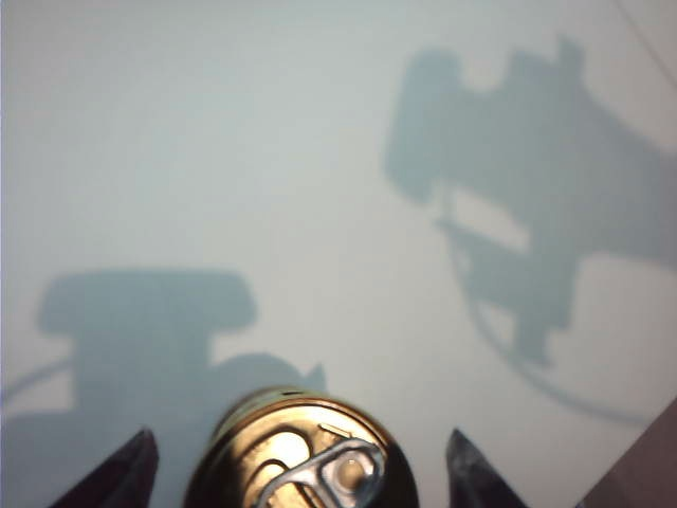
(1) In this image, is point x=601, y=75 over 0.22 m away from the camera? Reply YES or NO.
Solution: YES
(2) Say how far point x=548, y=415 is from point x=302, y=47. Give it in m. Tell me briefly.
Solution: They're about 0.233 m apart.
(3) How far back from the lens is point x=53, y=470? Give it in m. Tell me briefly.
Solution: Its depth is about 0.190 m.
(4) Does point x=600, y=471 fall at a range of less than 0.33 m from the camera? Reply YES or NO.
Solution: YES
(5) What's the camera's distance to point x=553, y=304? Give it in m. Tell me briefly.
Solution: Somewhere near 0.263 m.
(6) From the camera, how far is point x=516, y=400? Give it in m. Tell me briefly.
Solution: Point x=516, y=400 sits about 0.245 m away.
(7) Compute the depth of point x=302, y=47 in camera coordinates. Give it in m. Tell me briefly.
Solution: The camera is 0.260 m from point x=302, y=47.
